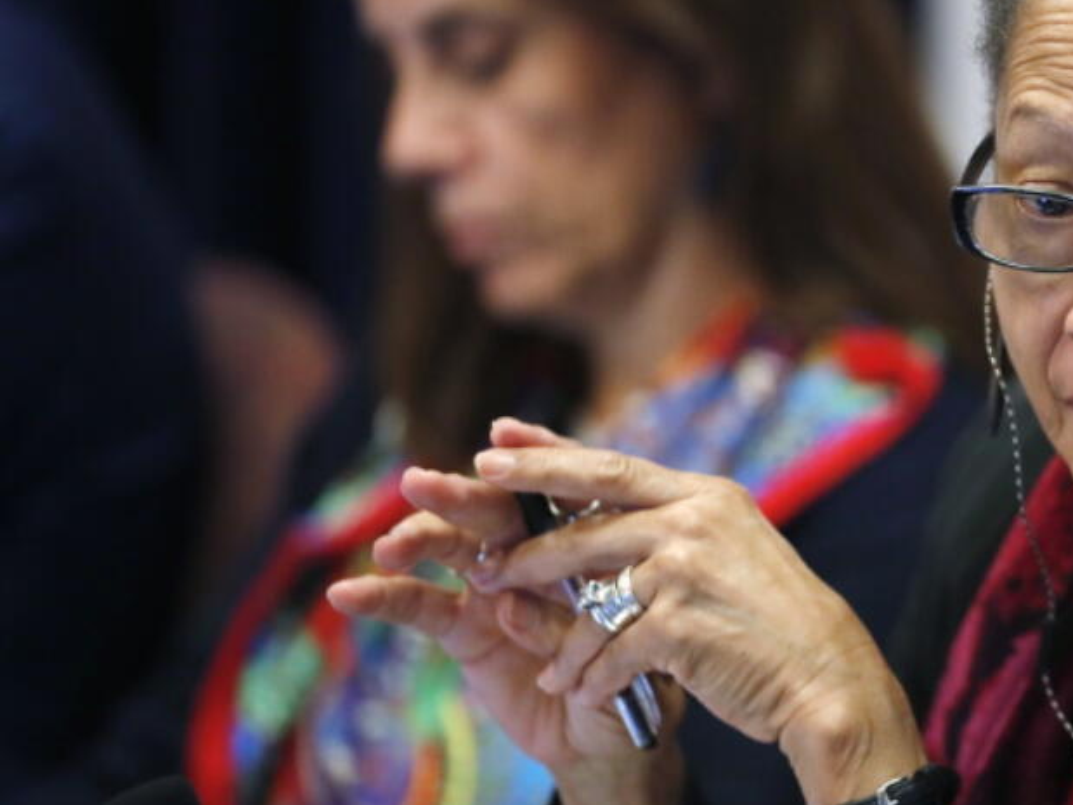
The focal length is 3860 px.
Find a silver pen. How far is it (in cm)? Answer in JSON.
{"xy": [638, 686], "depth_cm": 135.1}
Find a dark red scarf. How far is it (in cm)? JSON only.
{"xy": [1007, 684], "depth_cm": 139.0}
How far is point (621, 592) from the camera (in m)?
1.308
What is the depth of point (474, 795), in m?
1.690
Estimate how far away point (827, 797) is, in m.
1.296
